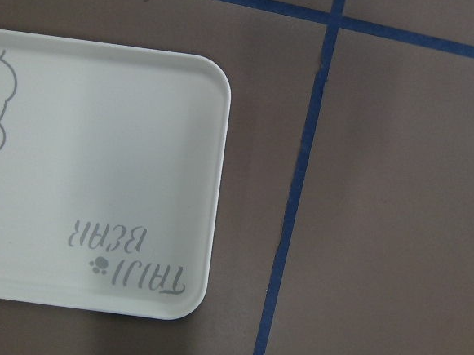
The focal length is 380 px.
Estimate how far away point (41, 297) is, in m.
0.33
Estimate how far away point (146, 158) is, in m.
0.33
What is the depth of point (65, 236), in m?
0.33
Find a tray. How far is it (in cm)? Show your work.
Location: (108, 131)
Edge pixels: (80, 307), (113, 45)
Apparent span = sqrt((113 - 80)^2 + (307 - 45)^2) = 264 px
True span: about 22.6 cm
Distance = focal length * true span / apparent span = 380 * 22.6 / 264 = 32.5 cm
